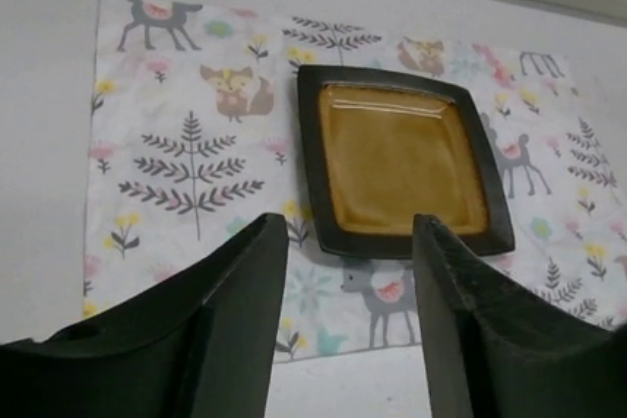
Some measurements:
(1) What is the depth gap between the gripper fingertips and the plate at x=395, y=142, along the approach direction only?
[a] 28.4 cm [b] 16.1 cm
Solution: a
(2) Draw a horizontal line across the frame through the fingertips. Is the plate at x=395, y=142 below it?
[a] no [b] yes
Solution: a
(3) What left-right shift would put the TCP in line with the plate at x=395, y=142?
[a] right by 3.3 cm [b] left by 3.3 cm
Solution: a
